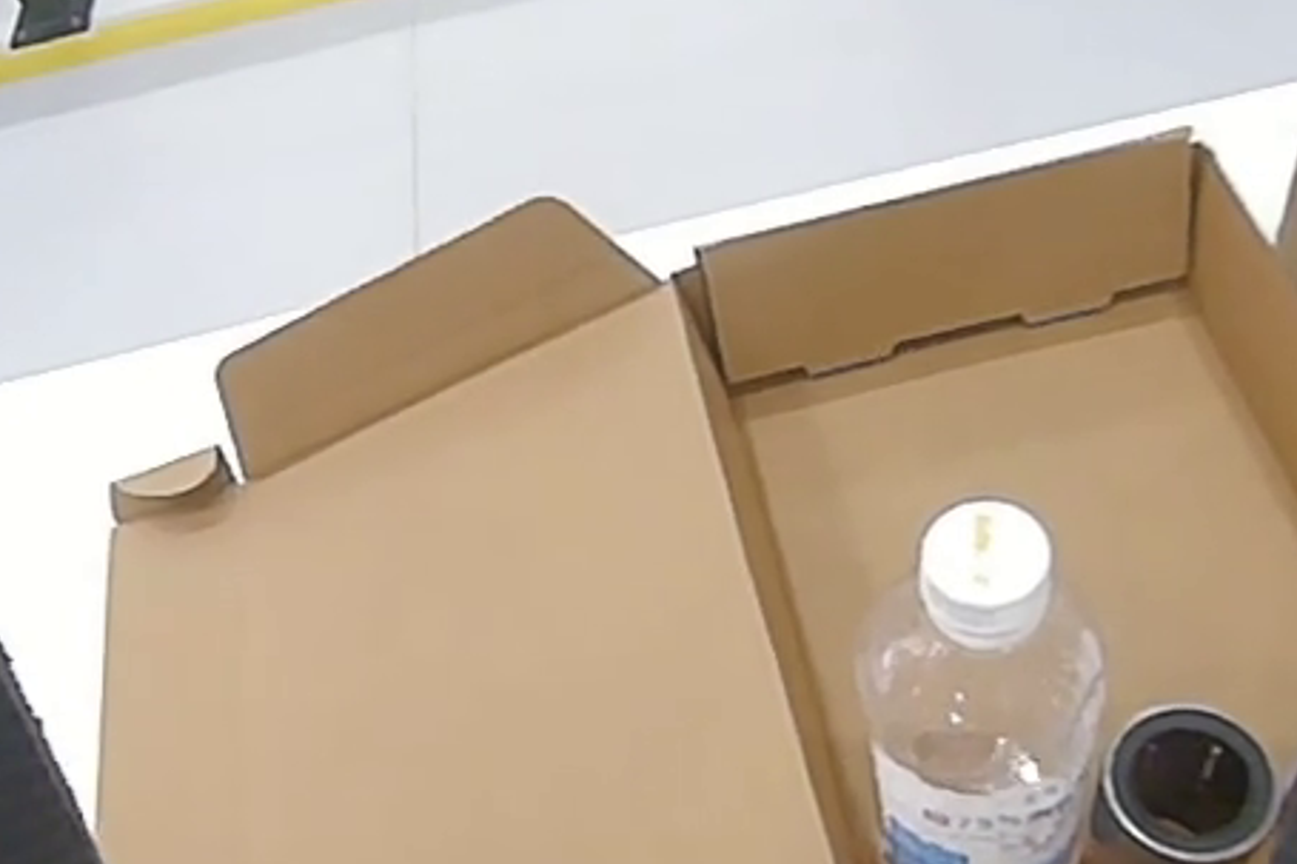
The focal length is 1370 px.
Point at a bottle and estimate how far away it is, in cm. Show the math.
Position in the image: (984, 665)
Edges: (871, 731), (1105, 697)
Size in the image = sqrt((1105 - 871)^2 + (731 - 697)^2) = 236 px
True size ≈ 6.2 cm
Depth = focal length * true size / size in the image = 1370 * 6.2 / 236 = 36.0 cm
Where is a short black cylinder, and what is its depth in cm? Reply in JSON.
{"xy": [1187, 799], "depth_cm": 42.5}
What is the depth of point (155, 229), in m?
1.969
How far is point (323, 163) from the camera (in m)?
1.990
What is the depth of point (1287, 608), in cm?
49.8
